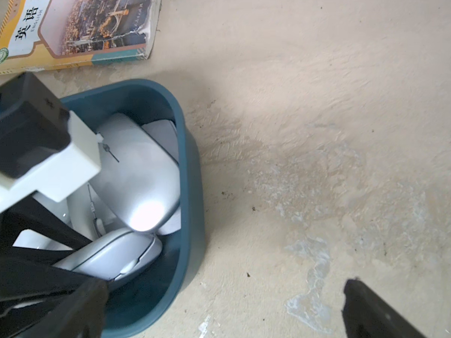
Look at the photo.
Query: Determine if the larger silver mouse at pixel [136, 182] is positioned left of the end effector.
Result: Yep.
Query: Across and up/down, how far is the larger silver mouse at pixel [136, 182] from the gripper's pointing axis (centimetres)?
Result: 7.1 to the left; 2.2 down
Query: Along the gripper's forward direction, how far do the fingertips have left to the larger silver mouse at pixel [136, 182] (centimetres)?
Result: 10.8
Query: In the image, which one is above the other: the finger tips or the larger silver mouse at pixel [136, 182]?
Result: The larger silver mouse at pixel [136, 182].
